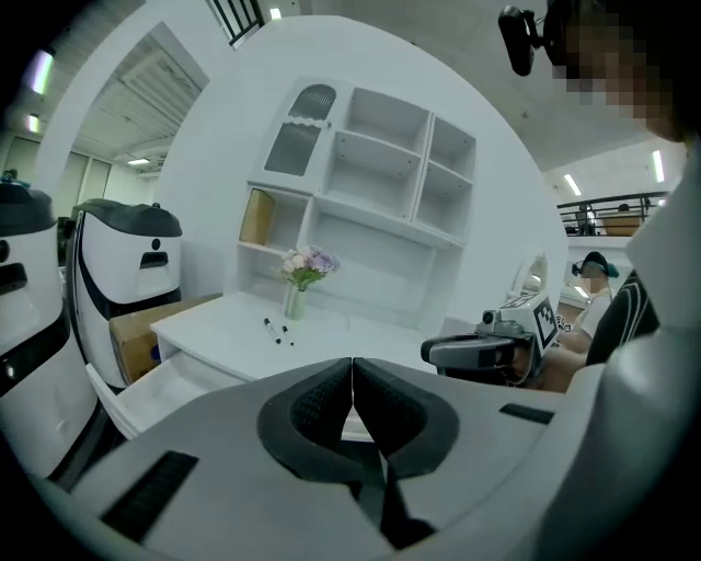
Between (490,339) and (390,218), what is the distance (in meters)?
0.597

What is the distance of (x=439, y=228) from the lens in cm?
91.2

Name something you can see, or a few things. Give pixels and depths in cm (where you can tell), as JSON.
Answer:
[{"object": "markers", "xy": [271, 328], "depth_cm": 54.2}, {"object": "drawer", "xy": [152, 384]}]

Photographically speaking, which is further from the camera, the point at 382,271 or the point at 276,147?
the point at 382,271

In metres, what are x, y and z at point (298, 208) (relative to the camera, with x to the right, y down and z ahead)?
(-0.275, -0.377, 0.818)

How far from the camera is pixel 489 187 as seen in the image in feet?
2.843

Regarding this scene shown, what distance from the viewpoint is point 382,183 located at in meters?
0.864

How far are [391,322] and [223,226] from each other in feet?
3.881

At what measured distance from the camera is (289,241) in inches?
33.78

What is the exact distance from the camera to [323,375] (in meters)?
0.078

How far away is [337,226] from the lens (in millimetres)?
885

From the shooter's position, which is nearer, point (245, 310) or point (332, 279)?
point (245, 310)

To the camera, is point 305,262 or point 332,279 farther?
point 332,279

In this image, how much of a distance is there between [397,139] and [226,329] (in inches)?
50.15

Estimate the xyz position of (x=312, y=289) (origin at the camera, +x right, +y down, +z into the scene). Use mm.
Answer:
(-213, 57, 921)

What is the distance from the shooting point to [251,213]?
1.992 feet

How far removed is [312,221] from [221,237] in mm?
616

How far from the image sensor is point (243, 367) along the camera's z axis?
326 millimetres
